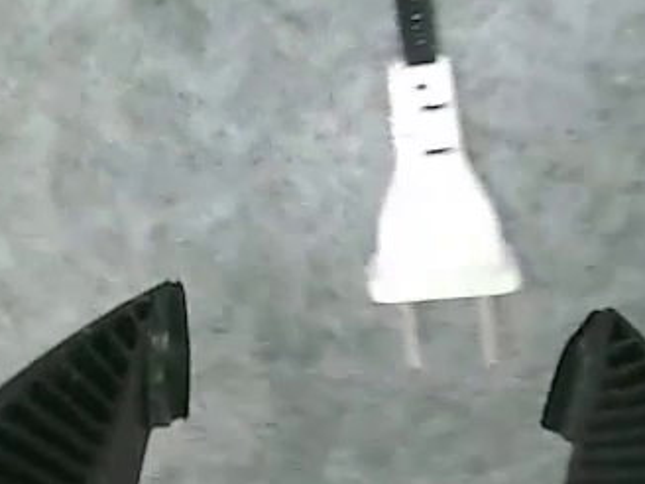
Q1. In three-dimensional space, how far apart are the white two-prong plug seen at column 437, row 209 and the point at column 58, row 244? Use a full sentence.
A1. As the crow flies, the white two-prong plug seen at column 437, row 209 to the point at column 58, row 244 is 6.8 cm.

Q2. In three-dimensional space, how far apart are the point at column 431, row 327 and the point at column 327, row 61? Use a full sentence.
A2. As the crow flies, the point at column 431, row 327 to the point at column 327, row 61 is 5.8 cm.

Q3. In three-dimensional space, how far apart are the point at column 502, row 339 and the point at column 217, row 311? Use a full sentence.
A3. As the crow flies, the point at column 502, row 339 to the point at column 217, row 311 is 5.5 cm.

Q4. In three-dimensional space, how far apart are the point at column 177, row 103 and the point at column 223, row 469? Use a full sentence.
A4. As the crow flies, the point at column 177, row 103 to the point at column 223, row 469 is 8.4 cm.

